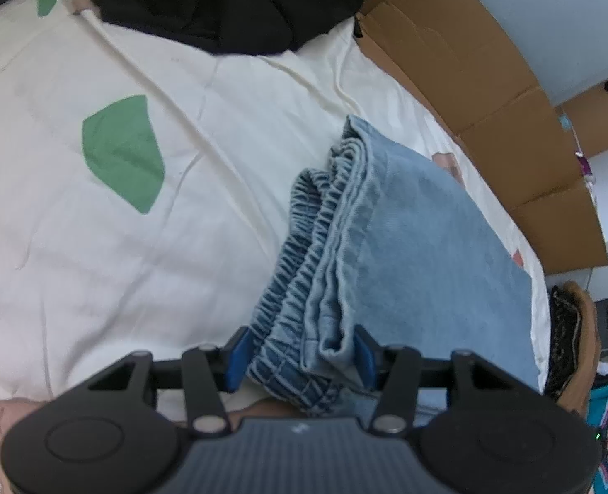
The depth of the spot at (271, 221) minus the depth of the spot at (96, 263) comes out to 2.8 inches.
